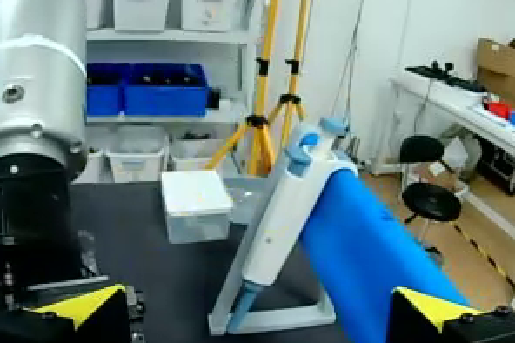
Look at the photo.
### Quick one: is the white box at (193, 195) under 7.7 inches wide?
Yes

### please estimate depth for the white box at (193, 195)
In inches, please.
23.2 inches

